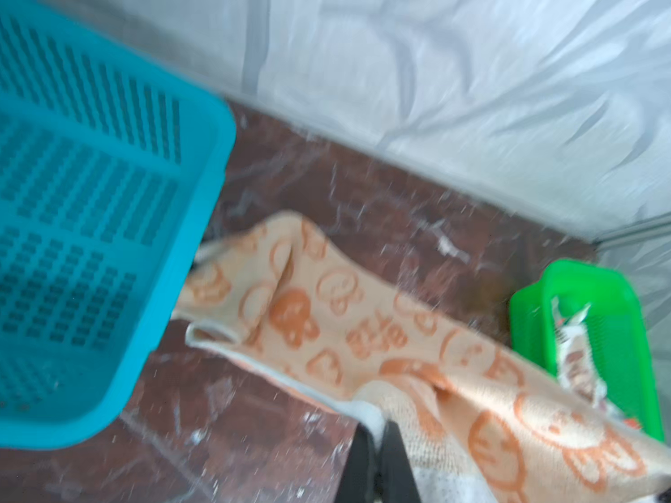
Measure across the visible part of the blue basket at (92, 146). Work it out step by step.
Real size ≈ 27.1 cm
Edges: (92, 32), (92, 434)
Size in the image = 434 - 32 = 402 px
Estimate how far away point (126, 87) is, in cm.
25.5
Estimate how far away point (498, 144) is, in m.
0.49
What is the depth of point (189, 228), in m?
0.23
